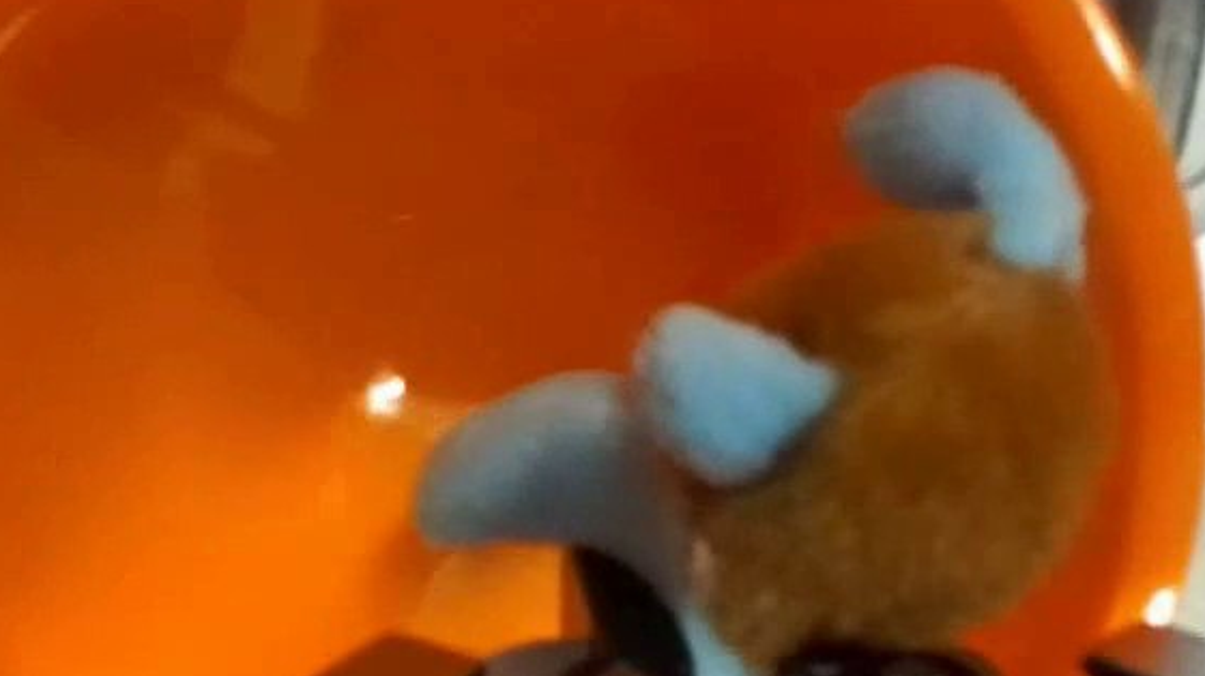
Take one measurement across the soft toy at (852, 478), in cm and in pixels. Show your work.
Physical size ≈ 3.7 cm
Edge pixels: (715, 309), (972, 626)
Size in pixels = √((972 − 715)² + (626 − 309)²) = 408 px
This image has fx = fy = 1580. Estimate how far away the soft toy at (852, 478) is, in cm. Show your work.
Distance from the camera = focal length × physical size / size in pixels = 1580 × 3.7 / 408 = 14.3 cm
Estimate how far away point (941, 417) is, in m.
0.137
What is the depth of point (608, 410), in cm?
15.5
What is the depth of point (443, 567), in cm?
21.2
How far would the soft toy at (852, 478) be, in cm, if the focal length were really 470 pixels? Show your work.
Distance from the camera = focal length × physical size / size in pixels = 470 × 3.7 / 408 = 4.3 cm
